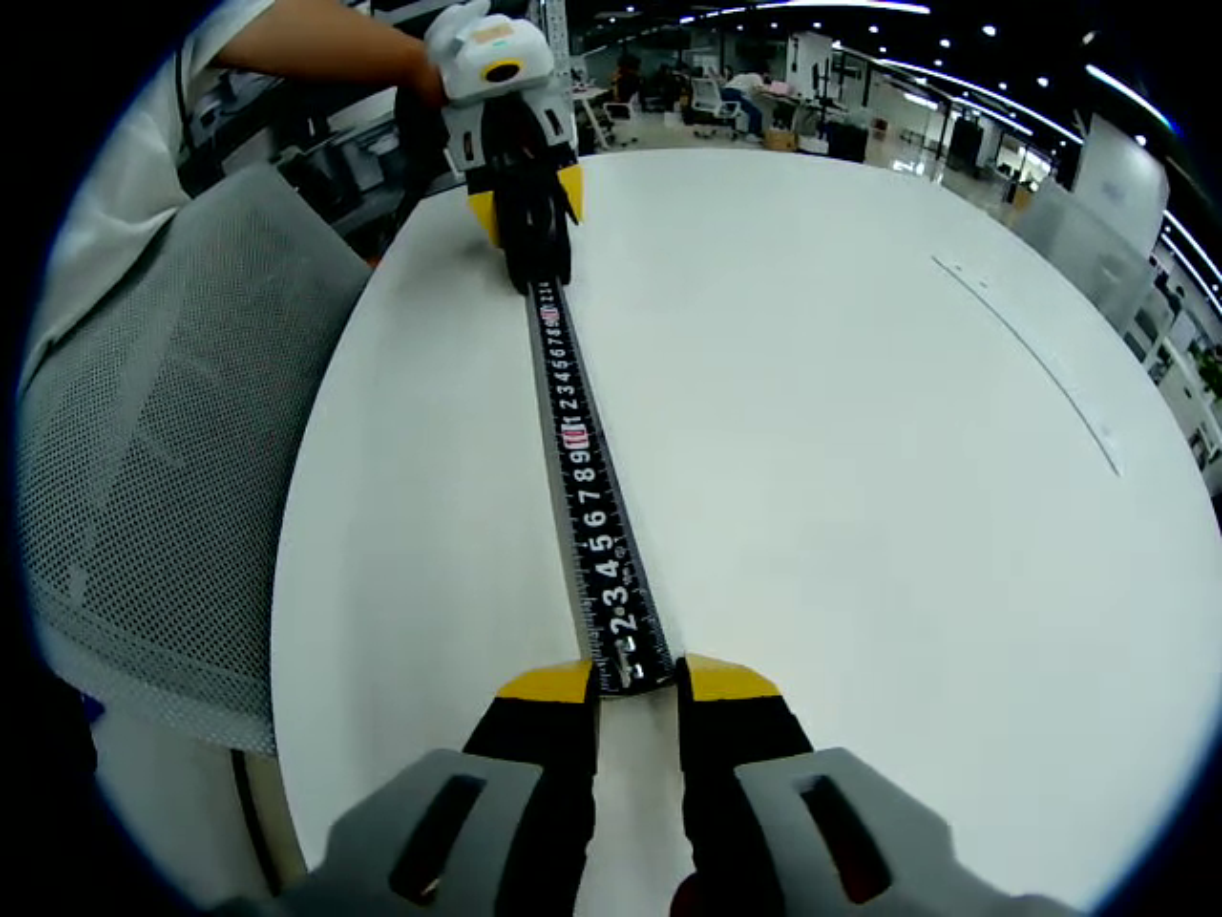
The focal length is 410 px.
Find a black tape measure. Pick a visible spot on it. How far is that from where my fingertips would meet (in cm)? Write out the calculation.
Where the fingertips would meet: pixel (640, 654), depth ≈ 12.5 cm
Black tape measure: pixel (608, 583), depth ≈ 12.6 cm
Ahead = object depth - fingertip depth = 12.6 - 12.5 = 0.1 cm
Right of the fingertips ≈ -1.0 cm
Down from the fingertips ≈ -2.5 cm
Distance = √(ahead² + right² + down²) = √(0.1² + (-1.0)² + (-2.5)²) = 2.7 cm
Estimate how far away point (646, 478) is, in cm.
16.9
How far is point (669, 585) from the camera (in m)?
0.143
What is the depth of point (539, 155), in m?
0.237
